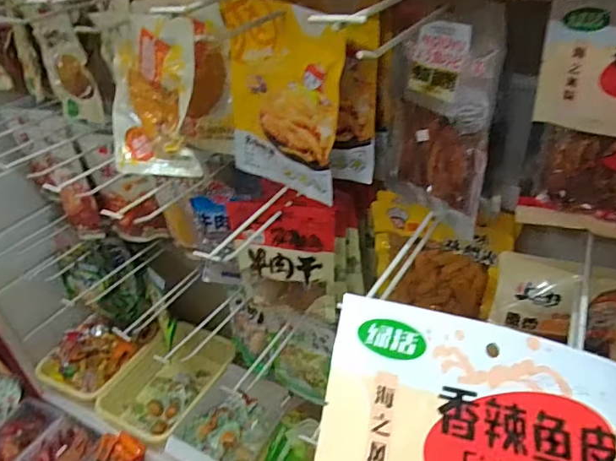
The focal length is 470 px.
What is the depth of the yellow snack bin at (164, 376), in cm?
140.4
